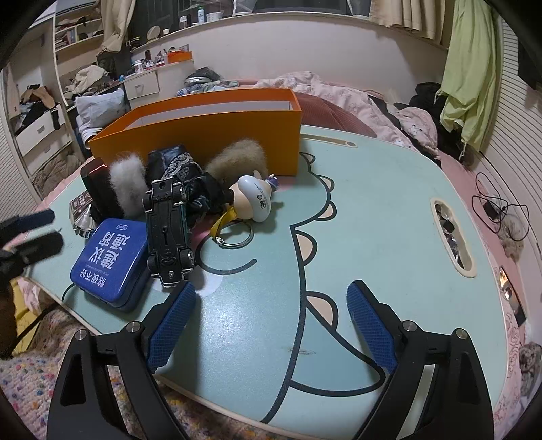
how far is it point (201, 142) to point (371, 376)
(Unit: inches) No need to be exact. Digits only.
9
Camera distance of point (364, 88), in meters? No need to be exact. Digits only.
0.62
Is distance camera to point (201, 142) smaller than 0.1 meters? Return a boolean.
False
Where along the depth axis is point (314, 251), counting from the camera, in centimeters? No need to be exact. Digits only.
14
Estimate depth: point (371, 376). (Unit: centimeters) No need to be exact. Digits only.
8
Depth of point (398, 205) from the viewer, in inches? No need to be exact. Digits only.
7
